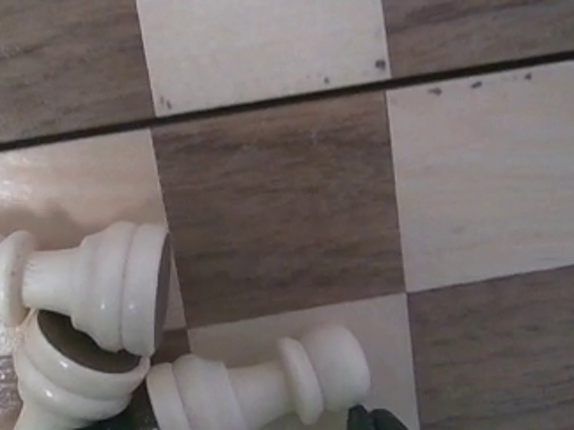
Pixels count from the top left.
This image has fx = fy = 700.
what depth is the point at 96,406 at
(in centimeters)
Estimated at 8.1 cm.
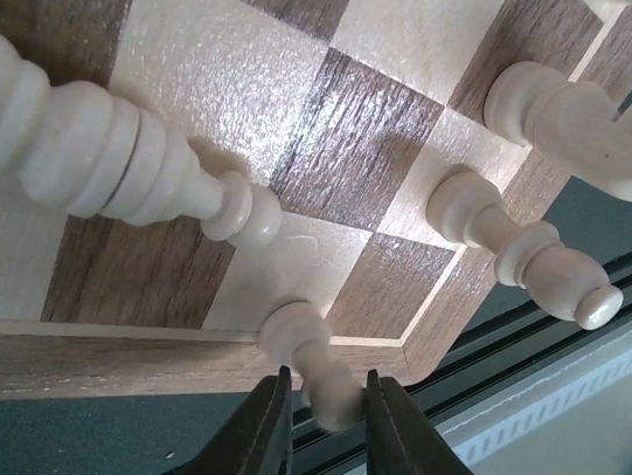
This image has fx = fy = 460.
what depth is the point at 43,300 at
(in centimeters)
Estimated at 7.8 cm.
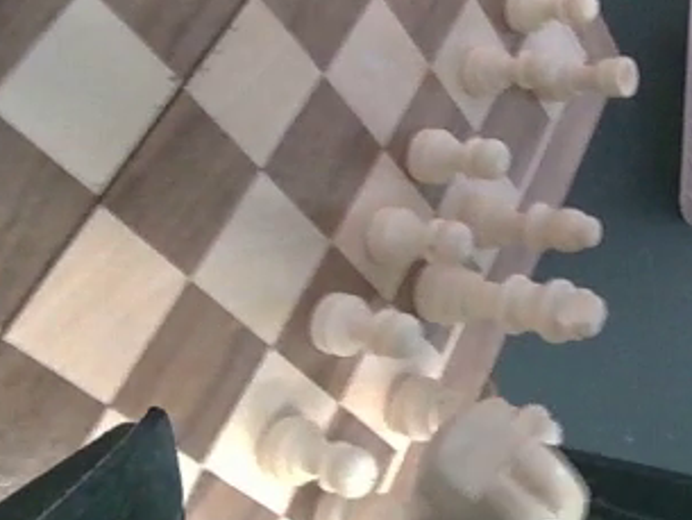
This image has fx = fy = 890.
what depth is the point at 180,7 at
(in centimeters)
Estimated at 19.1 cm.
